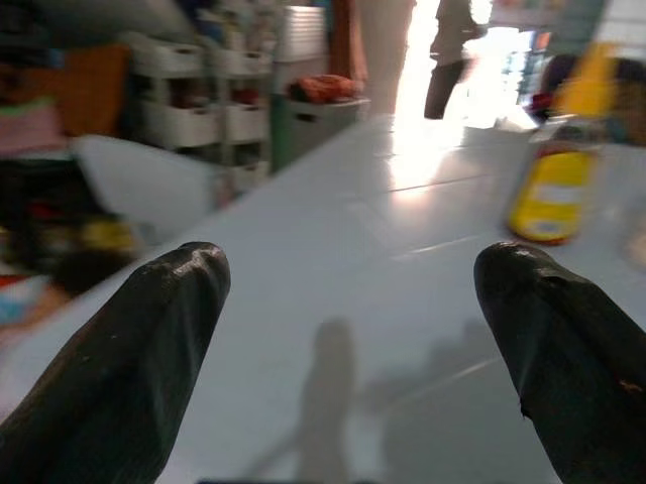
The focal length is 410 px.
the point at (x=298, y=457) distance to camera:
18.2 centimeters
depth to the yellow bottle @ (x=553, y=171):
30.9 centimeters
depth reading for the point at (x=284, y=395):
20.9 centimeters
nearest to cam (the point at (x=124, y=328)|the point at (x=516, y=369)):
The point at (x=124, y=328)
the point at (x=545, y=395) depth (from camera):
7.3 centimeters
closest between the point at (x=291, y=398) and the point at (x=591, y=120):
The point at (x=291, y=398)
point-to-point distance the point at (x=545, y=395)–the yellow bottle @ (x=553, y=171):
28.2 centimeters
